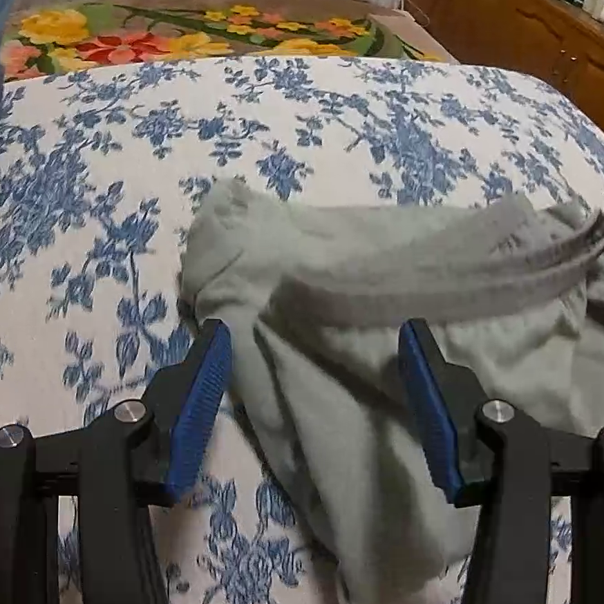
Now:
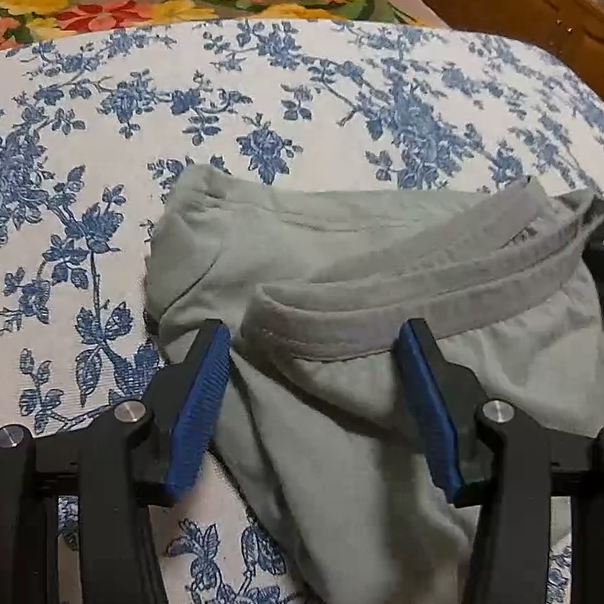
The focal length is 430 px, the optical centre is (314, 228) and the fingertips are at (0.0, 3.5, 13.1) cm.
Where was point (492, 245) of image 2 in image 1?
[482, 251]
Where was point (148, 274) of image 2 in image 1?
[184, 266]
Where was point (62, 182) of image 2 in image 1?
[103, 195]
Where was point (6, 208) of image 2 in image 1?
[52, 215]
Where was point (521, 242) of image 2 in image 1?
[508, 249]
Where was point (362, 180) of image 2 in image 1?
[366, 197]
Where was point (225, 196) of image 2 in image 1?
[248, 206]
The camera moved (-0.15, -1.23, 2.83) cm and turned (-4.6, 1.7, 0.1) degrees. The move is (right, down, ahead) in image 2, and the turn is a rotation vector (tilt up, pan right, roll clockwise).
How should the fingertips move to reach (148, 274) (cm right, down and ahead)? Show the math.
Same point in image 1: (184, 266)
Lens distortion: small
Corrected for the turn = (184, 266) rotated by (4.6, -1.7, -0.1) degrees = (171, 232)
Shift in y = 232 - 274 = -42 px
Pixels from centre = 232 - 228 = 4 px
Depth = (focal length × move down - pixels from centre × move ahead) / shift = (430 × (-1.23) - 4 × 2.83) / (-42) = (-528.9 - 11.32) / (-42) = -540.22 / (-42) = 12.9 cm
Right of the camera ≈ -5.3 cm
Down from the camera ≈ 1.5 cm
From the fingertips = (right, down, depth) - fingertips = (-5.3, 1.5, 12.9) - (0.0, 3.5, 13.1) = (-5.3, -2.0, -0.2) cm
If I closed now, would that point be between the fingertips? no
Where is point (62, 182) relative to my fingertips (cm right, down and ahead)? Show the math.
Same point in image 1: (103, 195)
Lens distortion: too large to triangulate
Estimated depth ≈ 16.6 cm
Right of the camera ≈ -11.2 cm
Down from the camera ≈ -2.0 cm
From the fingertips = (right, down, depth) - fingertips = (-11.2, -2.0, 16.6) - (0.0, 3.5, 13.1) = (-11.2, -5.5, 3.5) cm
If I closed now, would that point be between the fingertips? no
